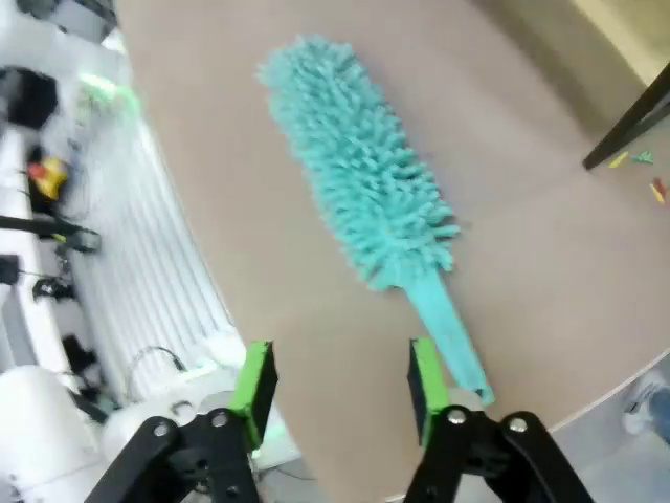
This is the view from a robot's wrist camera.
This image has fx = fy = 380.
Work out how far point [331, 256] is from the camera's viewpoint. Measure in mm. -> I'd say 401 millimetres.
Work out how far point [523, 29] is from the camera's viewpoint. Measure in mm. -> I'd say 328 millimetres.
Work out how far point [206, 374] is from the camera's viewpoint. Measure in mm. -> I'd say 552 millimetres.
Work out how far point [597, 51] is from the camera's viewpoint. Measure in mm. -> I'd say 300 millimetres.
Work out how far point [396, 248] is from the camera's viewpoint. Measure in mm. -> I'd say 359 millimetres.
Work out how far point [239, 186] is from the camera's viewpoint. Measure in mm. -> I'd say 442 millimetres.
